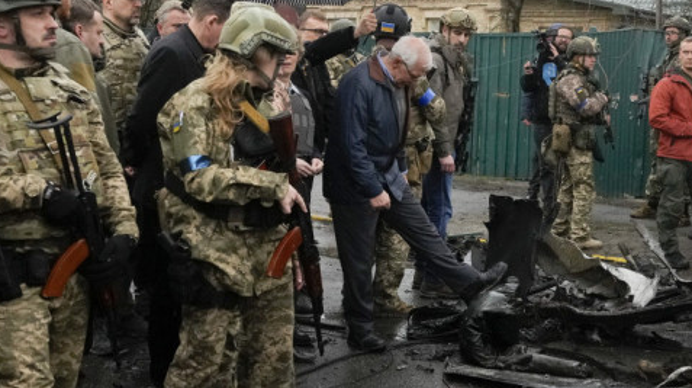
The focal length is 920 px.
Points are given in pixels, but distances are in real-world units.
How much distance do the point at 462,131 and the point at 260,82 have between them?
4.69m

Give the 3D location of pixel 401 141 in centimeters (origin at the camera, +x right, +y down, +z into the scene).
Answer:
(37, -35, 618)

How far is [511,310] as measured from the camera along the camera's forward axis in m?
5.65

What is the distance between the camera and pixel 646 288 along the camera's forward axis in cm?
587

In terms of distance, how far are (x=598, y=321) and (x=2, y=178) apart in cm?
369

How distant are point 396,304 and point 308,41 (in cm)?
215

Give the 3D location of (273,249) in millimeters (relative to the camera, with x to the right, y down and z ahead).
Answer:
(-325, 248, 4155)

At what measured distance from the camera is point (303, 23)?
7.20 m

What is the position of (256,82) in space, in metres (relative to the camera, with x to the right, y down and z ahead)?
(-0.40, -0.50, 4.13)

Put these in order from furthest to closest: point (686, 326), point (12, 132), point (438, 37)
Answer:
point (438, 37) → point (686, 326) → point (12, 132)

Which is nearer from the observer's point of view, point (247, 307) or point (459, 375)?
point (247, 307)

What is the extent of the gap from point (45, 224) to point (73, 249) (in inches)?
5.8

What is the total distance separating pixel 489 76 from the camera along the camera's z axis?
49.3 feet

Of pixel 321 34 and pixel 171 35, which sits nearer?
pixel 171 35

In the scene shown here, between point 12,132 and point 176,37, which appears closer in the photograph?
point 12,132

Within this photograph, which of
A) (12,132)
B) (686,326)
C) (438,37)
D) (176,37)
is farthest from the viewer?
(438,37)

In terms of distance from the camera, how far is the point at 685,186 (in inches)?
338

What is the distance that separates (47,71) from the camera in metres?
3.95

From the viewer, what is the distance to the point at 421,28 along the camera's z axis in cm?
3257

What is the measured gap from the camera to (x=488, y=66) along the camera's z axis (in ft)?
49.2

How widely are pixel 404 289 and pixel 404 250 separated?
3.29 ft

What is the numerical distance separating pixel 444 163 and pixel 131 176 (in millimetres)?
2742

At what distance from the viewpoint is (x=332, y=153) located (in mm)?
6158
